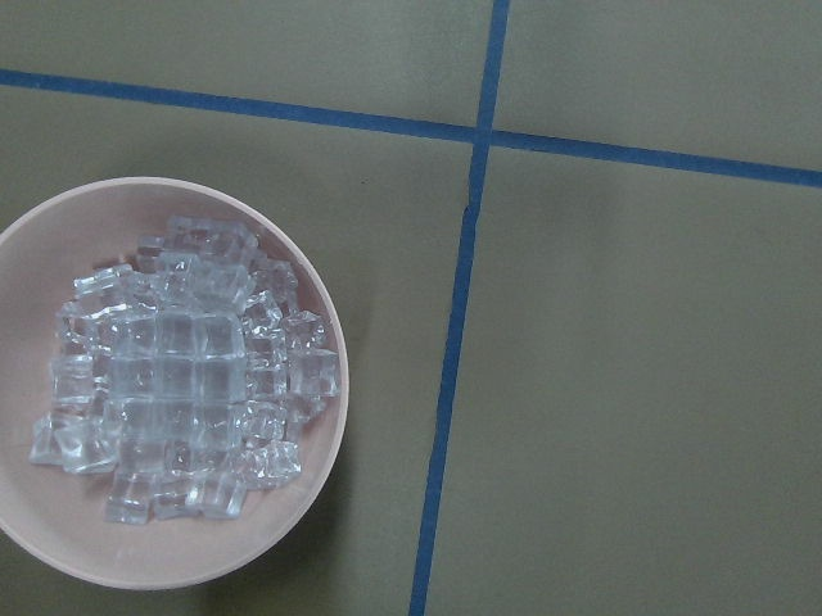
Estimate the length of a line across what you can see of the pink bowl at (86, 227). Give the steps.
Actual size ≈ 19.8 cm
Edges: (174, 180), (174, 587)
Size in the image = 587 - 180 = 407 px
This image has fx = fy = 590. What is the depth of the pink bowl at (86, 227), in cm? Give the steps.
Depth = focal length · actual size / size in the image = 590 · 19.8 / 407 = 28.7 cm
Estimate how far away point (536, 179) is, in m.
0.38
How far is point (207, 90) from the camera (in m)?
0.38
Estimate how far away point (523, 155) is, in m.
0.38
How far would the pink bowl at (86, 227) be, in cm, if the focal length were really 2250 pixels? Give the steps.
Depth = focal length · actual size / size in the image = 2250 · 19.8 / 407 = 109.5 cm
